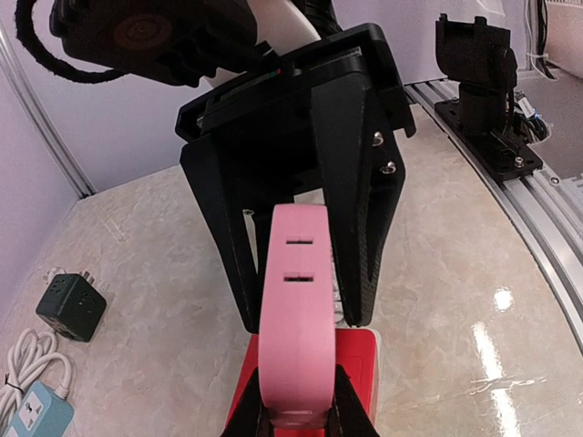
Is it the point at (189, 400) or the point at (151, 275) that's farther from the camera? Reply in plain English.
The point at (151, 275) is more distant.
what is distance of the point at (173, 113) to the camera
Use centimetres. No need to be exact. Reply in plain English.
Somewhere near 57 centimetres.
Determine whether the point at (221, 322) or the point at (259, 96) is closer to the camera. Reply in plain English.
The point at (259, 96) is closer to the camera.
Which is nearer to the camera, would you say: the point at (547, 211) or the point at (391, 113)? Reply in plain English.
The closer one is the point at (391, 113).
